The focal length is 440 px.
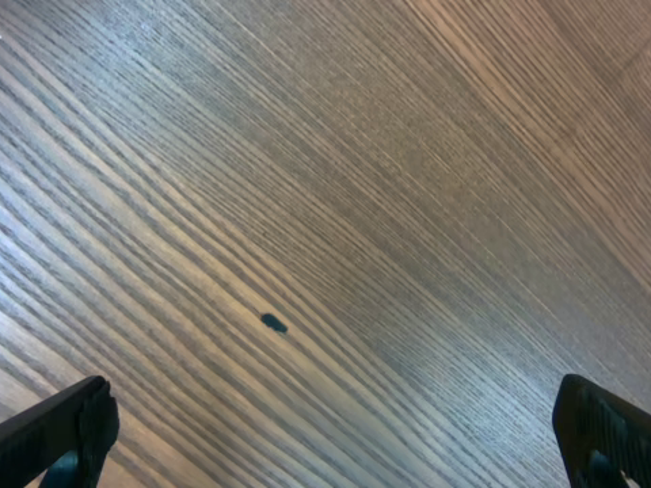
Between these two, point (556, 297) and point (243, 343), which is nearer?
point (243, 343)

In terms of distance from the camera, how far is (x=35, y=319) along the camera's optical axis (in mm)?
179

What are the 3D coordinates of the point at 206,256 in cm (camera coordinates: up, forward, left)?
(-0.5, 18.8, 5.0)

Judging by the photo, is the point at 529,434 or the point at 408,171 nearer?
the point at 408,171

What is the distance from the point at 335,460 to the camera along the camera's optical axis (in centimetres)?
21.0

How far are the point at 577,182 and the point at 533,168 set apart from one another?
0.026 meters

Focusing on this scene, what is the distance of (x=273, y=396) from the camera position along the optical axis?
200 mm

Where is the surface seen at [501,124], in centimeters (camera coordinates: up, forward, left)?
(5.6, 20.4, -8.2)

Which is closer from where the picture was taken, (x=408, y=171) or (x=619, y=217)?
(x=408, y=171)

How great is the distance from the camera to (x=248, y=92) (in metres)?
0.183

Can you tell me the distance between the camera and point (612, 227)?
0.222 m

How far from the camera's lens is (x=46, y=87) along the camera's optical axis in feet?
0.557

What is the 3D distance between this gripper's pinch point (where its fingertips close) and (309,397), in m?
0.115

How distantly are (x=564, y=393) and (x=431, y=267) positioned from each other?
4.61 inches

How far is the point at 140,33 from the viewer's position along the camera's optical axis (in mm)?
173

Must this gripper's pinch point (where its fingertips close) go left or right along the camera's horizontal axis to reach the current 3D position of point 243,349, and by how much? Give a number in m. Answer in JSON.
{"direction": "left", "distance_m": 0.037}

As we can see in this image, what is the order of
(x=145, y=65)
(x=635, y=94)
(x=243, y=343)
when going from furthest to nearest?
1. (x=635, y=94)
2. (x=243, y=343)
3. (x=145, y=65)

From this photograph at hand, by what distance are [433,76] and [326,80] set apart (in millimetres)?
49

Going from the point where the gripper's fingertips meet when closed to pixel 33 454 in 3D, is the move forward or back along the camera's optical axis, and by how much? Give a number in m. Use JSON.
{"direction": "back", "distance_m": 0.023}

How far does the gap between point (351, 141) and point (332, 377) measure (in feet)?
0.354

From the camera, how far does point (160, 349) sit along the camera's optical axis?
0.621 feet

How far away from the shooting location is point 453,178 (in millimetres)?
203

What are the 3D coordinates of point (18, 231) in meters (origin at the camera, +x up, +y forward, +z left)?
(0.005, 0.174, 0.121)

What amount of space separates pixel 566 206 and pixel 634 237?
0.148 feet

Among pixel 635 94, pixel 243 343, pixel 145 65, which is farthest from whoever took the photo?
pixel 635 94

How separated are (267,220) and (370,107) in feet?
0.219

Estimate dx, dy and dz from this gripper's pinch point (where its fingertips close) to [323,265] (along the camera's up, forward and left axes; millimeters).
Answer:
(25, 102, 2)
